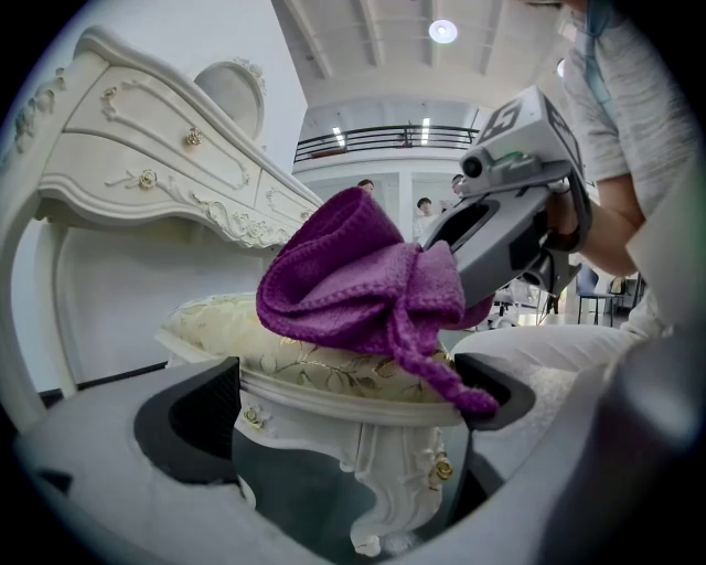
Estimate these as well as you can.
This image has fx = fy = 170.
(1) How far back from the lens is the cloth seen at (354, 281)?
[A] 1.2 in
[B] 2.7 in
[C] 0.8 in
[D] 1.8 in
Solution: B
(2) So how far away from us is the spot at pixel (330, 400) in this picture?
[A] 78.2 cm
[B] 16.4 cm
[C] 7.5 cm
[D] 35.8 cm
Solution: C
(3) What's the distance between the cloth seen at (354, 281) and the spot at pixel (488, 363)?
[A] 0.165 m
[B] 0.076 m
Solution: B
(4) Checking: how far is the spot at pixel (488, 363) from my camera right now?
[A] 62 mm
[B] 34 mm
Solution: A
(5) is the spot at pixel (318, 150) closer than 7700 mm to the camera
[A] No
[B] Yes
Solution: B
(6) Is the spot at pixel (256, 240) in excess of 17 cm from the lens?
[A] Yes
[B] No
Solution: A
